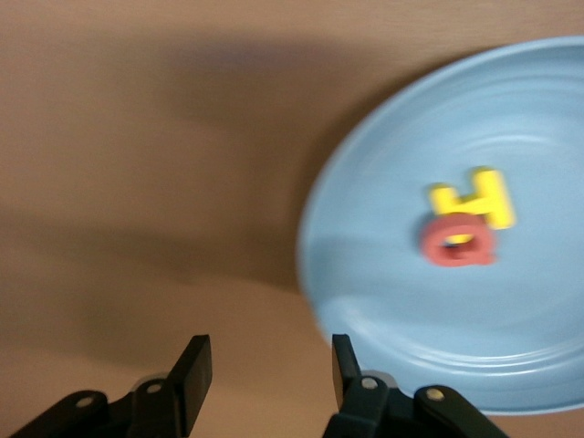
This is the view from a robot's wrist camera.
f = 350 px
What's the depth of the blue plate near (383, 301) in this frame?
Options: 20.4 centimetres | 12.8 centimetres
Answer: 20.4 centimetres
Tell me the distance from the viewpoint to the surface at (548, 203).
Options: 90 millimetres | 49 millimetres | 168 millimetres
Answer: 168 millimetres
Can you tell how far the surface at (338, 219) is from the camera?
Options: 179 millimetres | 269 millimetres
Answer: 179 millimetres
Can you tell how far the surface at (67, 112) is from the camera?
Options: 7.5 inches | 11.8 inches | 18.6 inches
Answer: 7.5 inches
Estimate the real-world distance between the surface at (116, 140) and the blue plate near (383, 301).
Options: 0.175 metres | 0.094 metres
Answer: 0.175 metres
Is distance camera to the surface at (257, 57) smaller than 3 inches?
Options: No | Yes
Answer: No
